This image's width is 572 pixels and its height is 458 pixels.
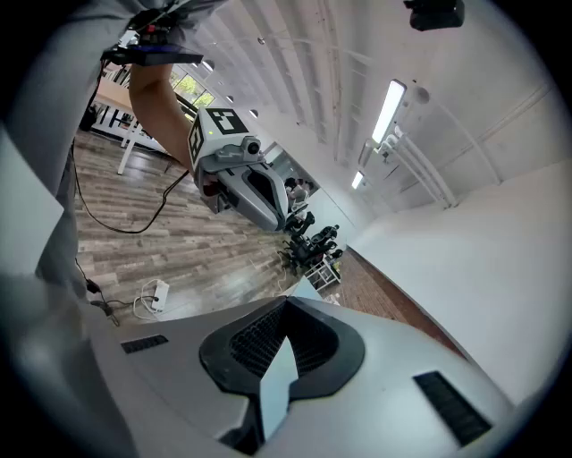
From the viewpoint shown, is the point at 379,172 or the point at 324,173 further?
the point at 324,173

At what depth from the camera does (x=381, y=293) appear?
1329 millimetres

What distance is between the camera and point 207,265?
1.340m

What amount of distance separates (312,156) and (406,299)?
5601mm

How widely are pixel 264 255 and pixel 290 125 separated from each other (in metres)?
5.849

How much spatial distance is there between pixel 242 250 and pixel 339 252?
2.413m

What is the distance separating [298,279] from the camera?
2898 mm

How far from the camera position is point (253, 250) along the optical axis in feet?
7.593

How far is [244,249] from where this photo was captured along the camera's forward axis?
2.110m

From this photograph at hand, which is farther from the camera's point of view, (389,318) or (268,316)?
(389,318)

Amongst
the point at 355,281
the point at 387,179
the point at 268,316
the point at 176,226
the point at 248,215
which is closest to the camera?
the point at 268,316

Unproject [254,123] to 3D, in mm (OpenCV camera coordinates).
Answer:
(-1642, -5299, 5586)

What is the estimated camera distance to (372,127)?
2.220 m

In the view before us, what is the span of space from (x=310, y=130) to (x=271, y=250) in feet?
17.721

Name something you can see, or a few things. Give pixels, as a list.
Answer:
- power strip (154,296)

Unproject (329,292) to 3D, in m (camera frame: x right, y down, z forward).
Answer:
(0.839, 1.249, 2.492)

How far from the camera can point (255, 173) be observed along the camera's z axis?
187 millimetres

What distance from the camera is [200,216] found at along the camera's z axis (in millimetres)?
1722
